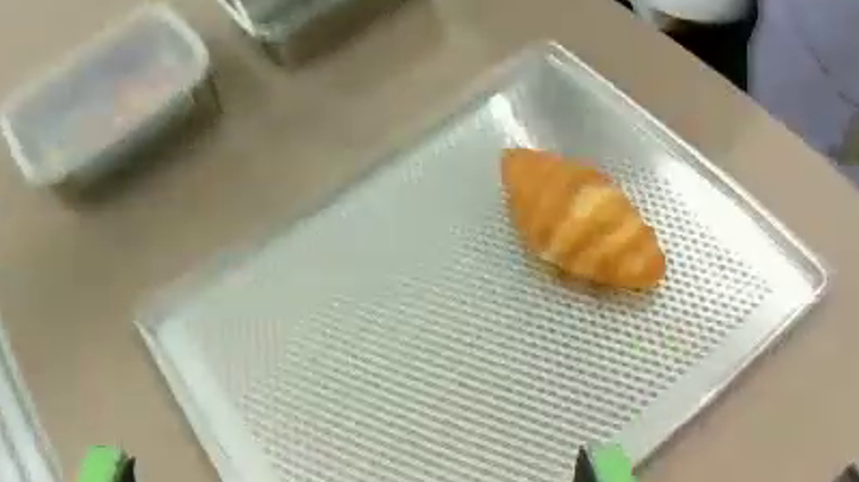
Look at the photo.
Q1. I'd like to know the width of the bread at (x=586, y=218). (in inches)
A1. 2.9 inches

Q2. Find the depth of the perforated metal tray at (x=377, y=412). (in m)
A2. 0.506 meters

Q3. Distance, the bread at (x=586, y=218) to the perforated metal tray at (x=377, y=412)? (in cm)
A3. 18.6 centimeters

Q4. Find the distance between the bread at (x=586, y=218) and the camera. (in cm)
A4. 49.4 centimeters

